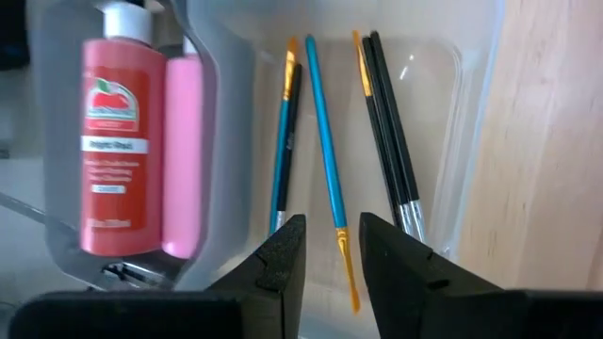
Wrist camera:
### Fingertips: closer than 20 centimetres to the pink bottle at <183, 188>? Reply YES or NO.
YES

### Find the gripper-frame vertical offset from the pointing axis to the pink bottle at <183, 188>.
down 2.4 centimetres

